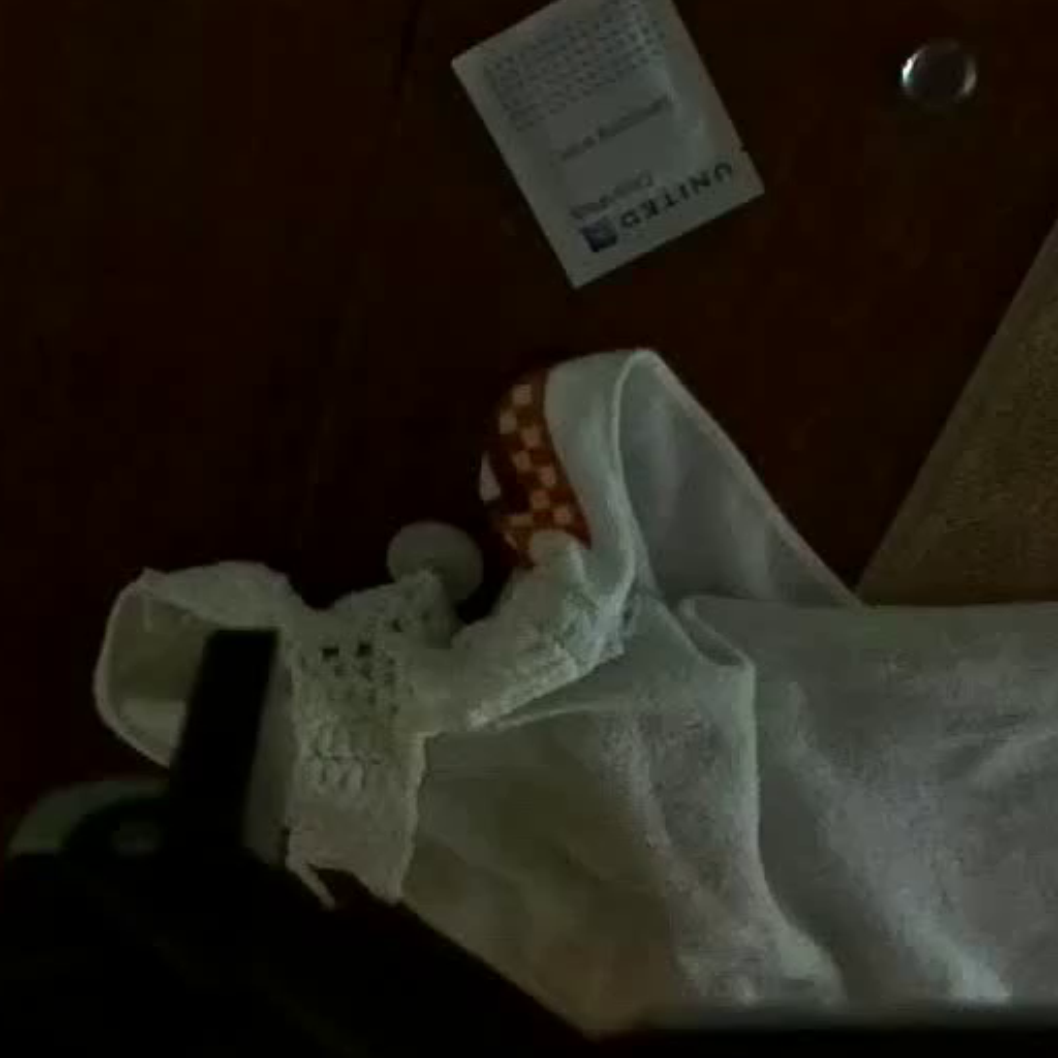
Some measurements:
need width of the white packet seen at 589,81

Probably around 6.2 centimetres.

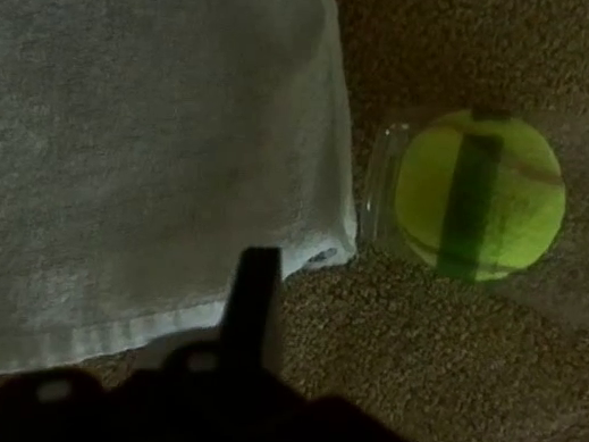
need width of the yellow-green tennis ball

Probably around 6.1 centimetres.

